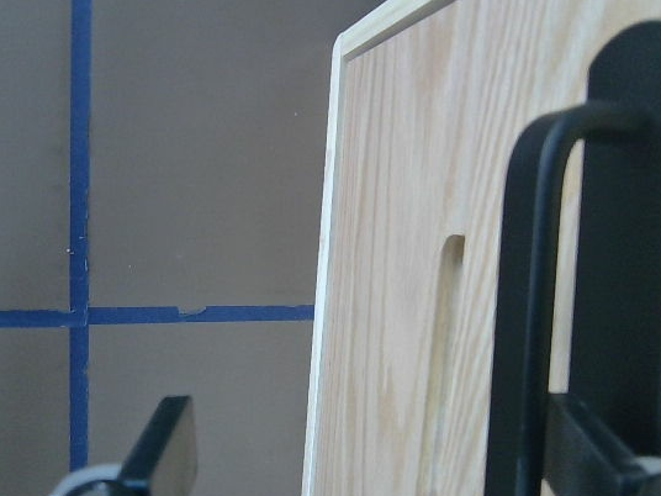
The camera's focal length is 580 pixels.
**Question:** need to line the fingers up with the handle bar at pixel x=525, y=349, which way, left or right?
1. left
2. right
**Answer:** 2

